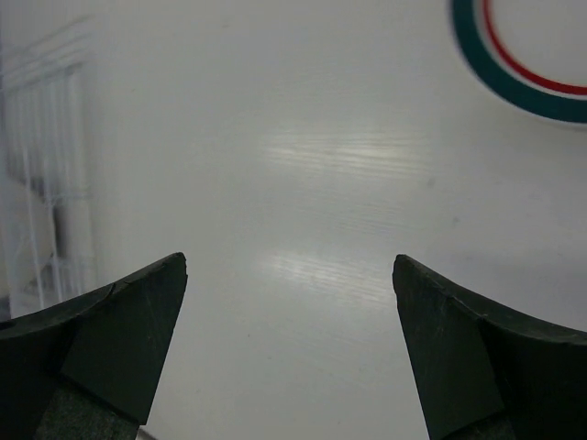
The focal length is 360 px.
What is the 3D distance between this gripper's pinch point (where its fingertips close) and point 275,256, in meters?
0.23

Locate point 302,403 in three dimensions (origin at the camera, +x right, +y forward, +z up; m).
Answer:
(0.001, 0.371, -0.193)

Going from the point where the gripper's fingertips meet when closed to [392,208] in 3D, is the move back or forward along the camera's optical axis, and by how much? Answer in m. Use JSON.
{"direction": "forward", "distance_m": 0.155}

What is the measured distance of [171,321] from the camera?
0.14m

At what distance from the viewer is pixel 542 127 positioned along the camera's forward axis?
24.4cm

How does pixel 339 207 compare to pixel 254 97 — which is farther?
pixel 254 97

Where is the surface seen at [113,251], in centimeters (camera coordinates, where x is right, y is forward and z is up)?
(-27.6, 52.7, -4.9)

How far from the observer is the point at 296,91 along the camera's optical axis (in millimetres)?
342

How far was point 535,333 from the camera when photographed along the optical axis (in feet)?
0.23

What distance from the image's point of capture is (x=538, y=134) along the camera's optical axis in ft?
0.81

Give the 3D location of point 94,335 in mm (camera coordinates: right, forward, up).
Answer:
(-49, 85, -28)

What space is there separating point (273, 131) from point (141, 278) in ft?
0.89

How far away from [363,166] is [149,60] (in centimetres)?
32.1

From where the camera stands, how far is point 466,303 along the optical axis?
9.1cm

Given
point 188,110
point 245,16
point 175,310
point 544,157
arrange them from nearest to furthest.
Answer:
point 175,310 → point 544,157 → point 245,16 → point 188,110

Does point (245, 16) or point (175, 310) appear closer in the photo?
point (175, 310)

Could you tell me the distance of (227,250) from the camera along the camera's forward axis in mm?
408

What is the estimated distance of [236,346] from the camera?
41.4 centimetres

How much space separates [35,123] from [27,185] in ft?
0.39

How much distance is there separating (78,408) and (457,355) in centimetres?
8.8

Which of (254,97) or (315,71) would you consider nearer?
(315,71)

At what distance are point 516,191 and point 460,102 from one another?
0.253 ft

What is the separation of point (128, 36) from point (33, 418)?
51.6cm

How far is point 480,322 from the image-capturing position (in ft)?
0.26

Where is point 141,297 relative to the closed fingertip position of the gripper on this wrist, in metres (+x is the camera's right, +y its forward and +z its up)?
(-0.043, -0.040, -0.006)

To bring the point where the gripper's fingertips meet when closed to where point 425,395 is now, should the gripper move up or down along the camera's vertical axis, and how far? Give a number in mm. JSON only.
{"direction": "down", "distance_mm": 37}

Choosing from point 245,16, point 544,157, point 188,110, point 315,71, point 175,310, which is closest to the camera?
point 175,310
